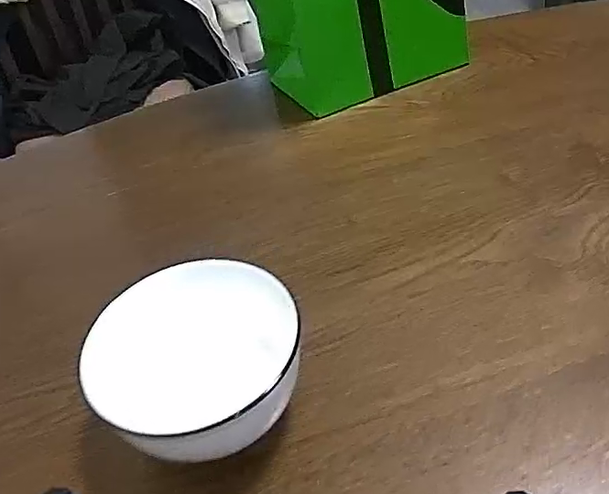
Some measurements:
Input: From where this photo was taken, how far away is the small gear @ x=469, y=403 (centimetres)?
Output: Small gear not found
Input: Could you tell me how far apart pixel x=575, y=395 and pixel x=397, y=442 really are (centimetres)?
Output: About 10.2 cm
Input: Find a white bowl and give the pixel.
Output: x=193, y=360
